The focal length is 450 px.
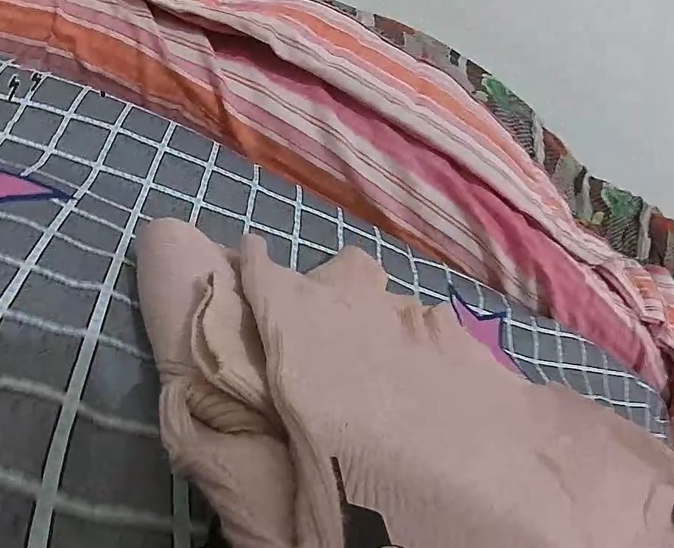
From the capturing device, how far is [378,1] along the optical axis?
1.943 feet

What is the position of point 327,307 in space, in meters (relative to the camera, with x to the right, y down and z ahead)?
(-0.005, 0.016, 0.214)

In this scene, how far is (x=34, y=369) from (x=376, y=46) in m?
0.461

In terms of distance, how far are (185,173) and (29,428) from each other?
0.874 ft

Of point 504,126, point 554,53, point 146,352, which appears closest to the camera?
point 146,352

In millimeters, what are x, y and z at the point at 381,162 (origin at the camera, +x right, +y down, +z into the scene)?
(45, -111, 441)

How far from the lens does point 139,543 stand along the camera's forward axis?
4.05 inches

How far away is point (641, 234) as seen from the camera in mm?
659

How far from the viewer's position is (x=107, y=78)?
365 mm

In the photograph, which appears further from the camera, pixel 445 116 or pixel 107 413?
pixel 445 116

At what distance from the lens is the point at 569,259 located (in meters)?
0.519

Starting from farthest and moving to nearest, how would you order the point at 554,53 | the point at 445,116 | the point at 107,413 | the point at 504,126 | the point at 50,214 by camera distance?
the point at 554,53
the point at 504,126
the point at 445,116
the point at 50,214
the point at 107,413

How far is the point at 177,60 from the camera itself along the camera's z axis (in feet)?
1.233

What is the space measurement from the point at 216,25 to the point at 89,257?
0.282 m

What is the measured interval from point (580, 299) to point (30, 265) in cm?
57.6

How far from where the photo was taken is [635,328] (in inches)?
22.01

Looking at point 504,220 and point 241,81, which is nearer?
point 241,81

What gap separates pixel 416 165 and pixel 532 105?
358 mm

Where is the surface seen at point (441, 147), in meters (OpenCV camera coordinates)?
(0.108, -0.132, 0.447)

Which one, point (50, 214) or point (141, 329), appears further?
point (50, 214)

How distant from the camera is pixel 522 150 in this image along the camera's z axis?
0.558 metres

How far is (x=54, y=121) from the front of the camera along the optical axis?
0.298 metres

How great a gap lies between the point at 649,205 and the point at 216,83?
734 mm
